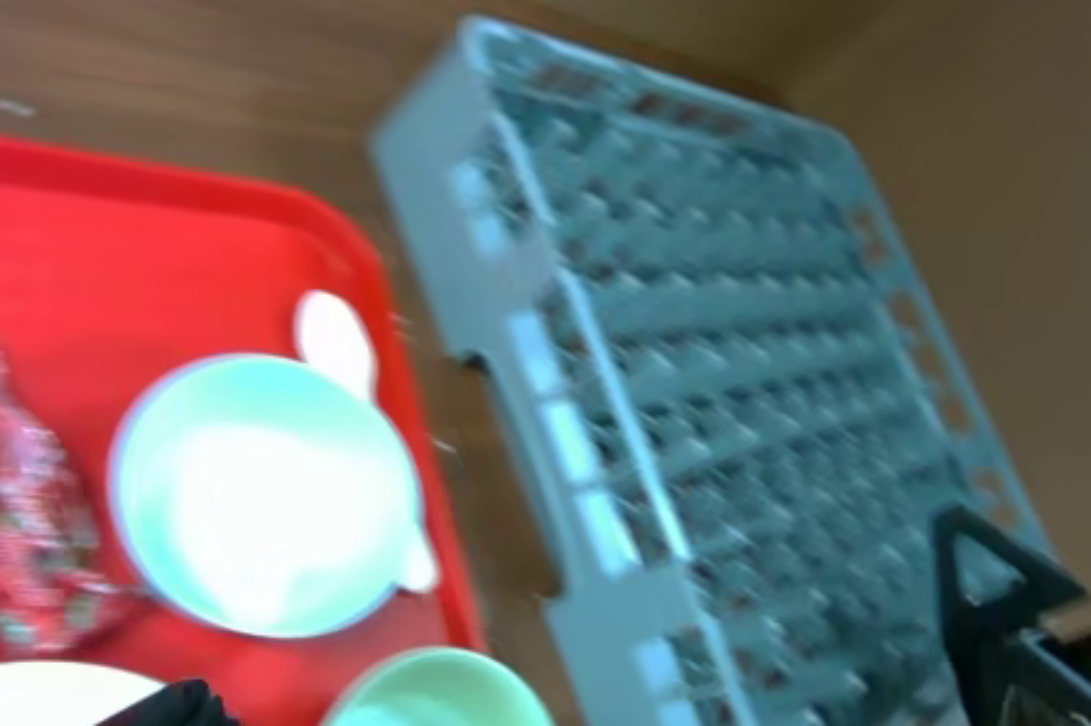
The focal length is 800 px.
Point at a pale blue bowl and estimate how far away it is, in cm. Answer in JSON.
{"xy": [246, 388], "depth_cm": 33.9}
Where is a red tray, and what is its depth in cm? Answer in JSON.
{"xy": [126, 266], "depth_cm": 36.1}
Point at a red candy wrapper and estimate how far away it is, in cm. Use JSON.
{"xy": [50, 599], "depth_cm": 27.8}
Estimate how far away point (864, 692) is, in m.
0.566
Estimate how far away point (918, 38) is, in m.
0.886
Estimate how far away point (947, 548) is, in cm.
36.5
